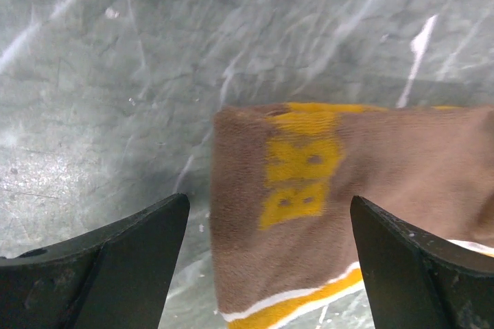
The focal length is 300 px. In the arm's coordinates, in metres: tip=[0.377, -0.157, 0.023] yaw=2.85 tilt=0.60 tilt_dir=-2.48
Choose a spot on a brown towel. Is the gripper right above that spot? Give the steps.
Brown towel: at (451, 166)
Spot straight below the gripper: (268, 201)
Gap right in the image: about 0.125 m
Gap up in the image: about 0.001 m
Image right, in the arm's axes = (cos(yaw), sin(yaw)) = (cos(2.85), sin(2.85)) = (-0.958, 0.287)
Image up, in the arm's axes = (-sin(yaw), cos(yaw)) = (-0.287, -0.958)
Move = gap right * image right + gap up * image up = 0.125 * (-0.958, 0.287) + 0.001 * (-0.287, -0.958) = (-0.120, 0.035) m
New position = tip + move = (0.377, -0.157) + (-0.120, 0.035) = (0.257, -0.122) m
Distance to move = sqrt((-0.120)^2 + 0.035^2) = 0.125 m
Lined up (within 0.02 m)? 0.125 >= 0.02, so no
